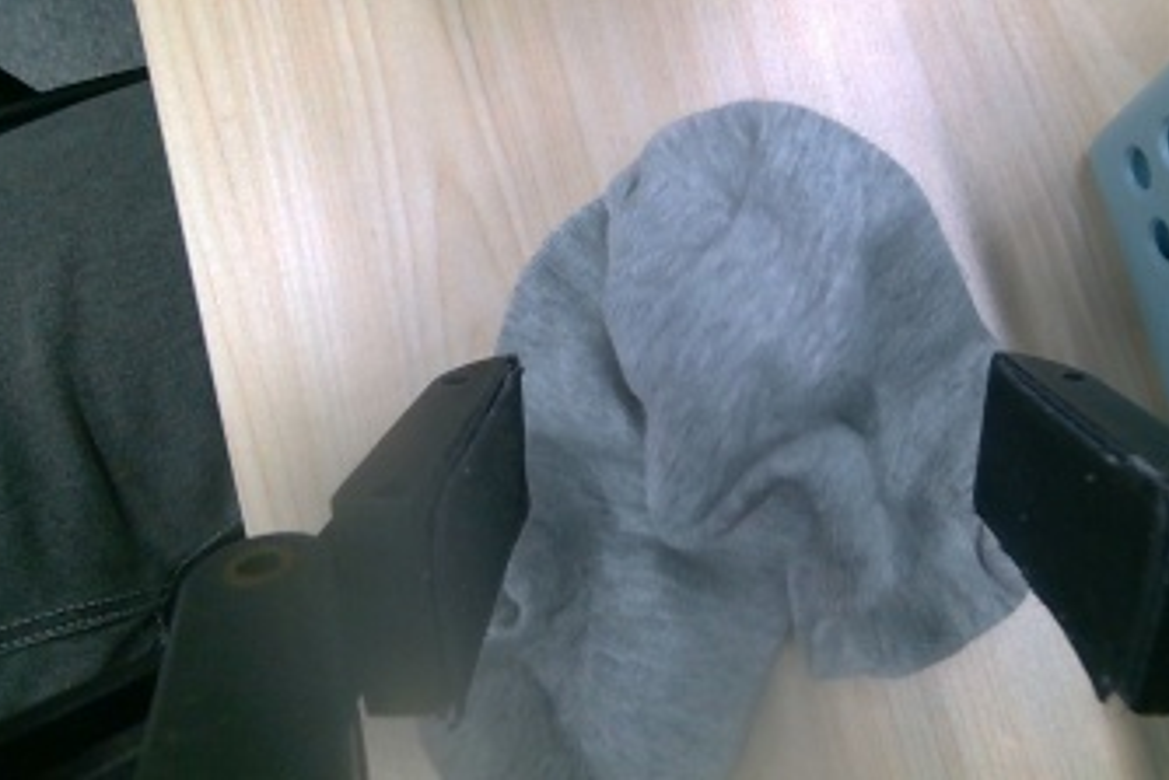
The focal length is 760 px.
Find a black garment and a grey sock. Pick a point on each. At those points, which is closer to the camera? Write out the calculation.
Black garment: at (89, 501), depth ≈ 29.9 cm
Grey sock: at (743, 334), depth ≈ 16.1 cm
Comparison: 16.1 < 29.9
Answer: grey sock
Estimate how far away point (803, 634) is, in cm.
16.9
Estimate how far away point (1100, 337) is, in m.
0.17
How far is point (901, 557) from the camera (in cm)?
16.3
